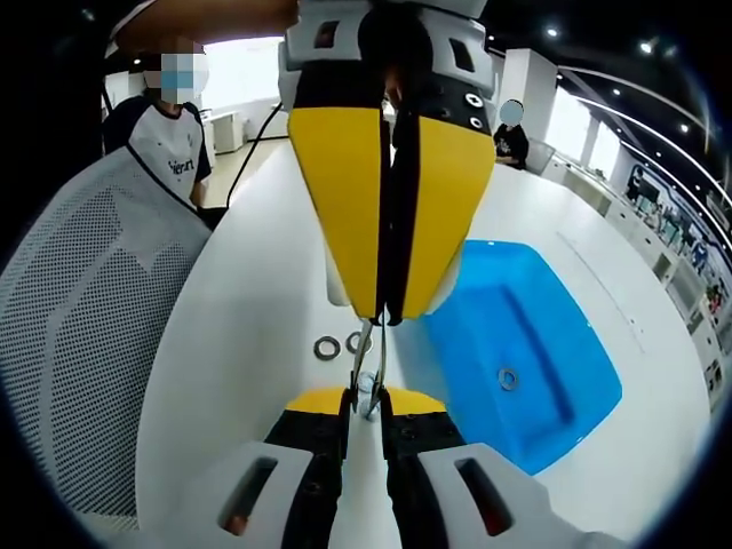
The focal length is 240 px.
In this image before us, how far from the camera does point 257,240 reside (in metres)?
0.243

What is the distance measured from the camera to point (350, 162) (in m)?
0.046

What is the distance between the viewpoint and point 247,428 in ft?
0.366

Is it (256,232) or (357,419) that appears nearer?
(357,419)

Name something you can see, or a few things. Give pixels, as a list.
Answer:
- thin metal tweezers [363, 342]

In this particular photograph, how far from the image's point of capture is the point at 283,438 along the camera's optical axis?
63mm

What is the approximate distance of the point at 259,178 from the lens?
14.95 inches

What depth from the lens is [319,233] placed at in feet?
0.861

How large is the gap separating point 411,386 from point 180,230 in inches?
10.94

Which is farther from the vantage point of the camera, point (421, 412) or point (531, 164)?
point (531, 164)

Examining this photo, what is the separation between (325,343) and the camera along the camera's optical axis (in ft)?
0.540

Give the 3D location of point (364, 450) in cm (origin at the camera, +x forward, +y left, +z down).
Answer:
(11.3, 0.3, 9.8)

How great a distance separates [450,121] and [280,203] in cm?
30.8

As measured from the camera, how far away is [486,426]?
0.395 ft

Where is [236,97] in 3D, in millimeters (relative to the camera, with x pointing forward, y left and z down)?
(2854, 2321, -3177)

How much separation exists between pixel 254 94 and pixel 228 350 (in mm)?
4631

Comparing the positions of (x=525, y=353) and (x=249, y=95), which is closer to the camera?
(x=525, y=353)

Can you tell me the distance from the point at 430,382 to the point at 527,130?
447.3cm
